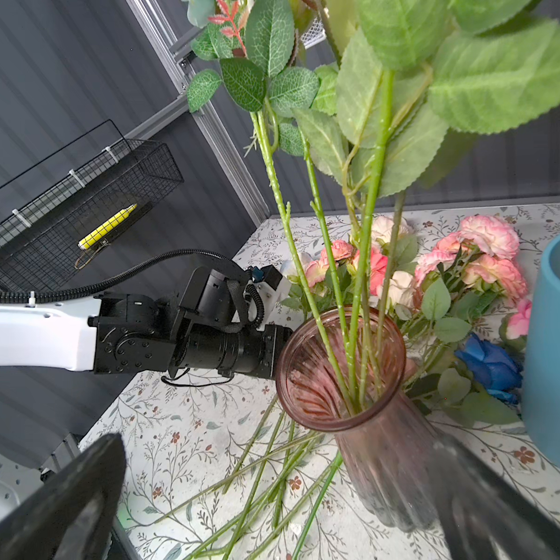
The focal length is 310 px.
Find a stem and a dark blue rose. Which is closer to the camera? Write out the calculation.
Stem: at (255, 440), depth: about 47.2 cm
Dark blue rose: at (491, 364), depth: about 32.7 cm
Depths: 32.7 < 47.2
Answer: dark blue rose
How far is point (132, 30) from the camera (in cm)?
76.0
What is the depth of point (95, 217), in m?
0.665
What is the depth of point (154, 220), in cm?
81.7
